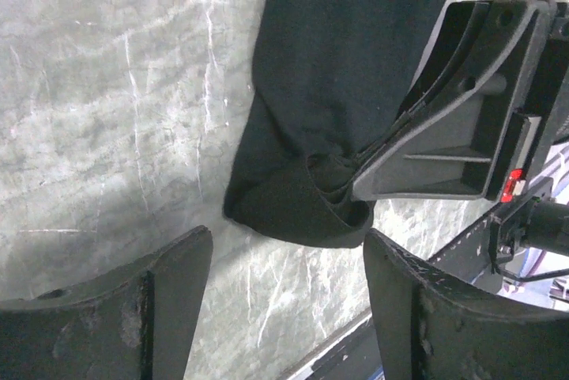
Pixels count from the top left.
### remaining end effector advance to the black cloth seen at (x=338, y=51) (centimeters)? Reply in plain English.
Estimated 7.9 cm.

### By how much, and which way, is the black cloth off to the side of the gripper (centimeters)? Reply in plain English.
That's 2.5 cm to the right.

